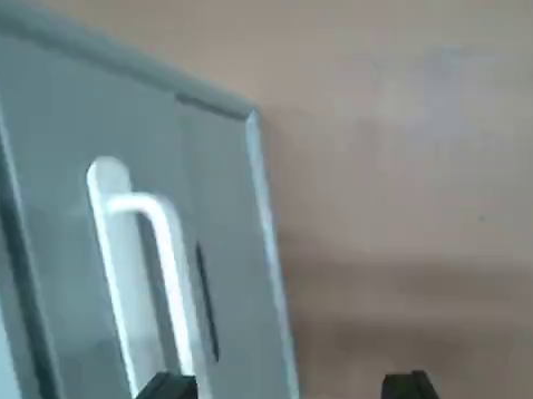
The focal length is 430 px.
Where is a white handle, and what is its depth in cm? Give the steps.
Position in the image: (117, 204)
Edges: (118, 331), (195, 315)
Size in pixels = √((195 − 118)² + (331 − 315)²) = 79 px
Real size ≈ 4.0 cm
Distance = focal length × real size / size in pixels = 430 × 4.0 / 79 = 21.8 cm
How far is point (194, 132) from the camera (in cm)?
33.7
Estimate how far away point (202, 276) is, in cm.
32.5
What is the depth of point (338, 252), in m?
0.465
